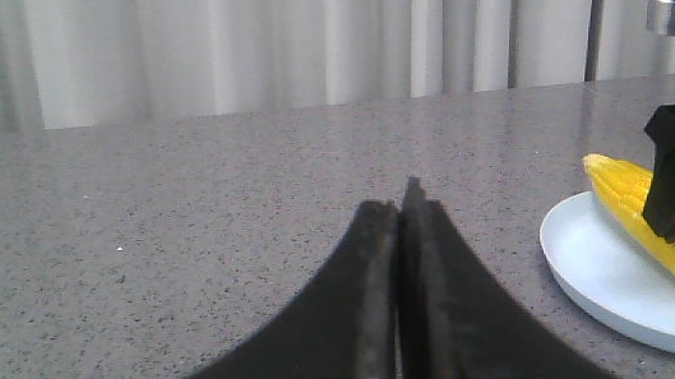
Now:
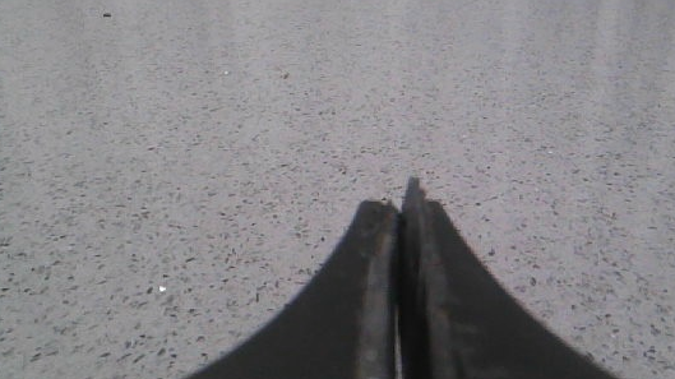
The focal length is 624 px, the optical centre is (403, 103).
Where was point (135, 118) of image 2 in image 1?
out of view
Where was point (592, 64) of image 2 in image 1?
hidden
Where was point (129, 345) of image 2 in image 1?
out of view
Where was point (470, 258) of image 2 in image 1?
on the gripper
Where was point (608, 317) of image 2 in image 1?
out of view
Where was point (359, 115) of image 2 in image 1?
[199, 314]
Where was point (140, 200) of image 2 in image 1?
out of view
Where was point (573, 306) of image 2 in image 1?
out of view
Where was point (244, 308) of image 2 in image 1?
out of view
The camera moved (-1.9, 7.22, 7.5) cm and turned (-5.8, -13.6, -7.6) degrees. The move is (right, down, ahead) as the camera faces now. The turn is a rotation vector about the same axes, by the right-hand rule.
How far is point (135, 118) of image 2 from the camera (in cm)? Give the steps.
Same point in image 1: out of view, so can't triangulate
Depth ≈ 33.9 cm
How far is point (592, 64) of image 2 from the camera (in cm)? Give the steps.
Same point in image 1: hidden, so can't triangulate
Depth ≈ 43.1 cm
